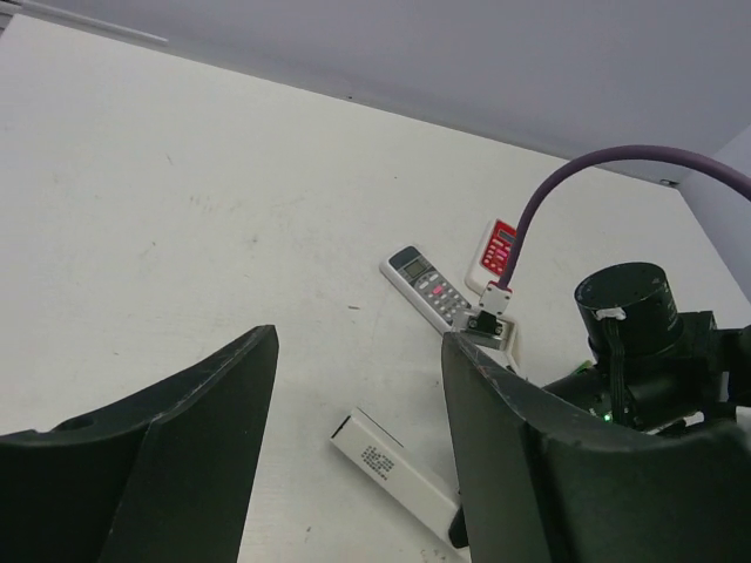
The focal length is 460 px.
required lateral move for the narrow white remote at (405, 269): right
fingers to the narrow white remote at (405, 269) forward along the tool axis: 253 mm
